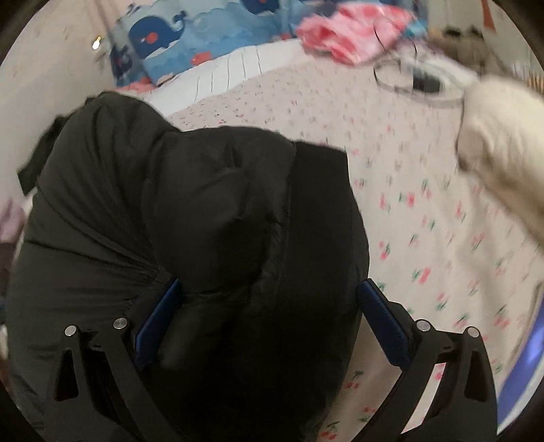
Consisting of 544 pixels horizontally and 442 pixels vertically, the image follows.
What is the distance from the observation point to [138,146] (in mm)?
120

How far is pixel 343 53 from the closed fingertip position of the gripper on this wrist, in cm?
60.3

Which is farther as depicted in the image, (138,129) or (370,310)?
(138,129)

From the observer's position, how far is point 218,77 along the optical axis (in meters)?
0.52

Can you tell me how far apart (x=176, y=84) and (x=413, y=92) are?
0.75m

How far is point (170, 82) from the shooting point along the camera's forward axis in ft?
2.06

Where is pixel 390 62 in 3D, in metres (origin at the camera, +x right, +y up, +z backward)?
(0.312, 0.418, -0.356)

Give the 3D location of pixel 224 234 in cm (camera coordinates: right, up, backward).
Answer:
(-2.1, -0.5, -9.6)

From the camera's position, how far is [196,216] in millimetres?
99

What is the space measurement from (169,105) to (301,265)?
2.231 feet

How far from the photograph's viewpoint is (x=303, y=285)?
0.320 feet

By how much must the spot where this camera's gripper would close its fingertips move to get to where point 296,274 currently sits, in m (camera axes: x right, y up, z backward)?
(0.012, 0.011, 0.029)

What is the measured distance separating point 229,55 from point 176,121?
413 mm

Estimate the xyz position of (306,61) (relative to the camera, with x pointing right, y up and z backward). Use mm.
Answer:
(92, 413, -413)

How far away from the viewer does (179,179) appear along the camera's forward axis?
0.11m

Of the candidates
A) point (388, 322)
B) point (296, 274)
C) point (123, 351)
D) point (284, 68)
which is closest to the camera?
point (123, 351)

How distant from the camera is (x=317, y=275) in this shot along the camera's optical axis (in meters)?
0.10

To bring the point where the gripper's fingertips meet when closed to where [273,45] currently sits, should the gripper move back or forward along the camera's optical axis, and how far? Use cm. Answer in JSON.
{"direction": "forward", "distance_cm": 39.1}

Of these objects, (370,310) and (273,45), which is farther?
(273,45)

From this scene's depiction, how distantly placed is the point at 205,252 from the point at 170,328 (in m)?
0.04

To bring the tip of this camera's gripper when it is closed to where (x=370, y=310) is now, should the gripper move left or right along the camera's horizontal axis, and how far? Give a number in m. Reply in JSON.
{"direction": "right", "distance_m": 0.050}

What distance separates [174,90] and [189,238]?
736 millimetres

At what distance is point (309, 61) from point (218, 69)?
0.32 meters

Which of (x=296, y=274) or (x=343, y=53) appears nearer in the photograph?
(x=296, y=274)

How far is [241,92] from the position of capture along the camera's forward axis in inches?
14.97

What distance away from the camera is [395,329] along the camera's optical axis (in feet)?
0.22

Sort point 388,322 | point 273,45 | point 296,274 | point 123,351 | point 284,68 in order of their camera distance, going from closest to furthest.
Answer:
point 123,351 → point 388,322 → point 296,274 → point 284,68 → point 273,45
